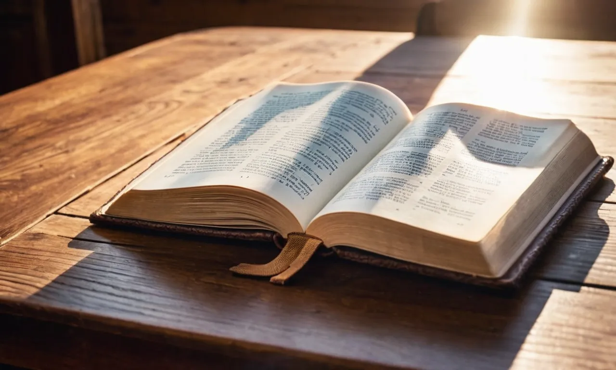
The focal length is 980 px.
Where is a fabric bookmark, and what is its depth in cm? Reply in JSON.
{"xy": [283, 259], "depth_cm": 55.0}
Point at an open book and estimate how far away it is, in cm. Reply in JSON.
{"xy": [369, 174], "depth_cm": 58.9}
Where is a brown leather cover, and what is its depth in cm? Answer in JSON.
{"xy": [521, 260], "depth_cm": 53.0}
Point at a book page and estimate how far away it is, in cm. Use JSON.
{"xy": [288, 143], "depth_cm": 63.1}
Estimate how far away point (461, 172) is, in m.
0.584
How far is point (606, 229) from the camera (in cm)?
58.4
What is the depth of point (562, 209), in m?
0.584
